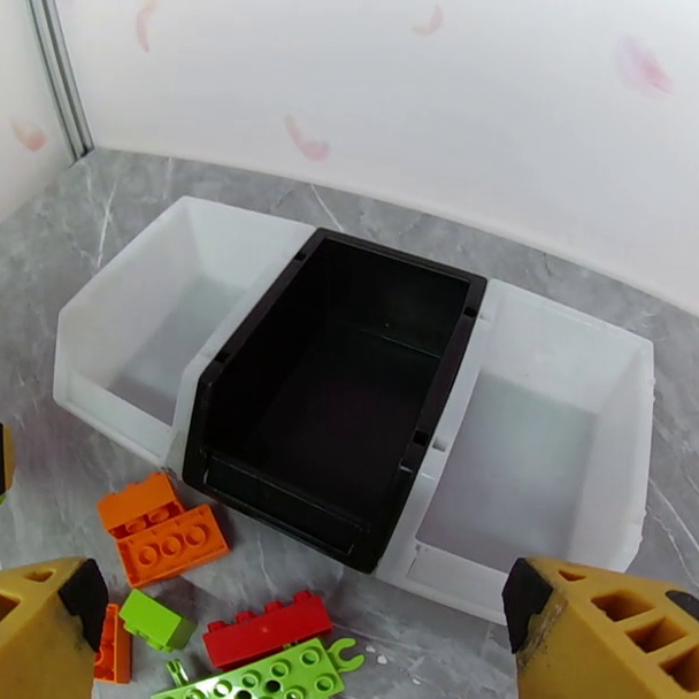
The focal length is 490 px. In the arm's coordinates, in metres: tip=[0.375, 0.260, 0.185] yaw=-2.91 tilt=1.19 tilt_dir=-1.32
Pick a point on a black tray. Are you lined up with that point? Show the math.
Black tray: pixel (333, 379)
Where the gripper would land if lowered straight down: (324, 648)
Gap right in the picture ≈ 0.011 m
Gap up in the picture ≈ 0.184 m
Picture right, in the arm's axes = (cos(yaw), sin(yaw)) = (cos(-2.91), sin(-2.91)) = (-0.973, -0.230)
Picture up, in the arm's axes = (-sin(yaw), cos(yaw)) = (0.230, -0.973)
Move = gap right · picture right + gap up · picture up = 0.011 · (-0.973, -0.230) + 0.184 · (0.230, -0.973) = (0.032, -0.182) m
Goal = tip + move = (0.375, 0.260) + (0.032, -0.182) = (0.407, 0.078) m
Distance to move = √(0.032² + (-0.182)²) = 0.185 m
Lined up (within 0.02 m)? 0.185 ≥ 0.02, so no
